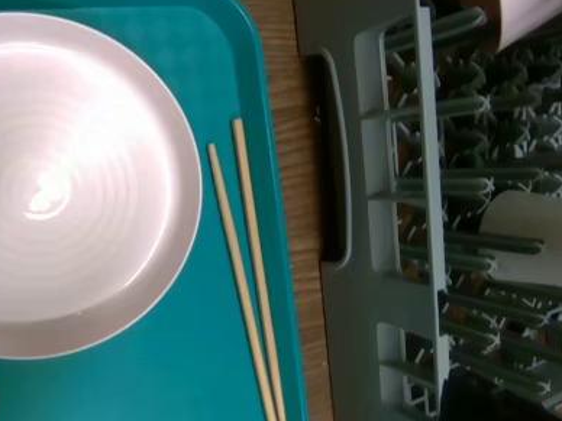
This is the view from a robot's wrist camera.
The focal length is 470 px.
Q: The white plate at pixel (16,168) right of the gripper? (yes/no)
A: No
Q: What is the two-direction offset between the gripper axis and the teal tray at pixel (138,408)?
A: To center the teal tray at pixel (138,408) on the tool axis, the gripper moves 2.0 inches left and 6.8 inches down.
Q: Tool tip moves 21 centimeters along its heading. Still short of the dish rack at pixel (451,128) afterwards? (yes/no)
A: Yes
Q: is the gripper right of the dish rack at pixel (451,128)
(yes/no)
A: No
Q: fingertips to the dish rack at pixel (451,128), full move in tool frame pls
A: Using the gripper's own axes, the move from the fingertips to the dish rack at pixel (451,128) is 7.6 inches right, 1.1 inches down and 12.2 inches forward.
